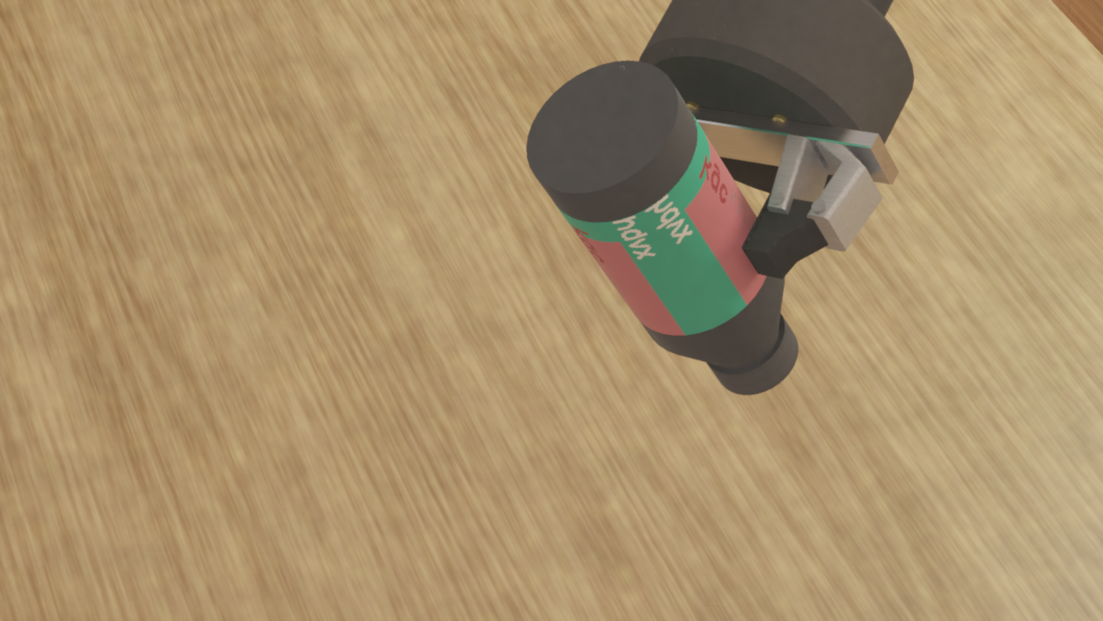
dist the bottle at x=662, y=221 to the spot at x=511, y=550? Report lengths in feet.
approximately 4.5 feet
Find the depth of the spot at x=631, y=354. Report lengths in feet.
approximately 7.5 feet
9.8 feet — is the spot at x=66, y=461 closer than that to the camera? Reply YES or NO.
YES
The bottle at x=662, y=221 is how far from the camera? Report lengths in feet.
approximately 2.4 feet
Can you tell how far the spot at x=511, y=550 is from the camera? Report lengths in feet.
approximately 6.8 feet
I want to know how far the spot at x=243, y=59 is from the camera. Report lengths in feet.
approximately 8.6 feet
